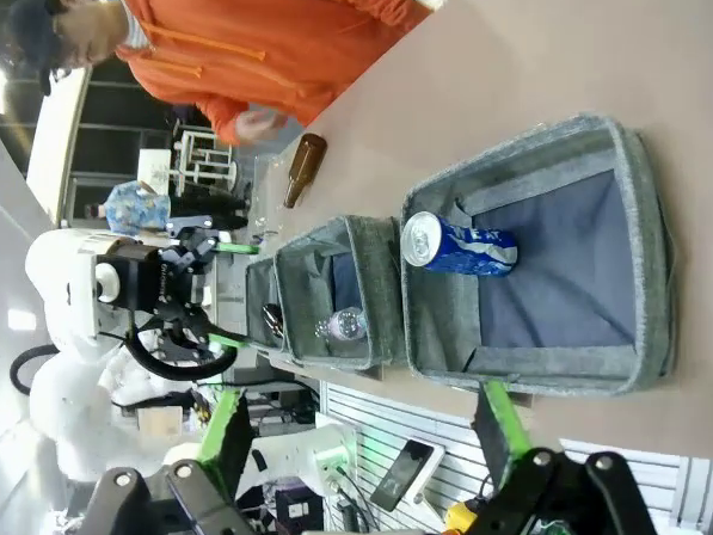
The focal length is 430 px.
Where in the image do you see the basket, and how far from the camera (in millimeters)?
(649, 275), 261 millimeters

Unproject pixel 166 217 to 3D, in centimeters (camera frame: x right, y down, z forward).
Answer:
(-209.8, -55.2, 442.4)

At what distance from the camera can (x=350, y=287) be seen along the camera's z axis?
0.776m

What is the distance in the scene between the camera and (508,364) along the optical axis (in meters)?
0.450

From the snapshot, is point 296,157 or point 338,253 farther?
point 296,157

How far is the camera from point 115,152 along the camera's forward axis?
6.106 m

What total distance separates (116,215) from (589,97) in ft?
15.753

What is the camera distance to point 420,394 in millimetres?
599

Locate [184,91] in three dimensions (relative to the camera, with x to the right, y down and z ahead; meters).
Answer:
(-0.405, -0.416, 0.901)

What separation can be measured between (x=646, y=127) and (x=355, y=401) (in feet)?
2.942

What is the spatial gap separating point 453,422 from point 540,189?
1.572 feet

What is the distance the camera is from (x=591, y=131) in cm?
30.6

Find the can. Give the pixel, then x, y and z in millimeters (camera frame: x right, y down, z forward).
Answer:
[456, 244], at (93, -22, 393)

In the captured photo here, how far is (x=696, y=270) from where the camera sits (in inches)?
10.88

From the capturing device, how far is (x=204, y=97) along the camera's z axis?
94.7 centimetres

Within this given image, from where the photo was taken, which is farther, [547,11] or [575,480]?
[547,11]

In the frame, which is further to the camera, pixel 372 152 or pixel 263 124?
pixel 263 124

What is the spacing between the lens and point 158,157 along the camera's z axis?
493.8 centimetres

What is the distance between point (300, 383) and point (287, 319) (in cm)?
179.1
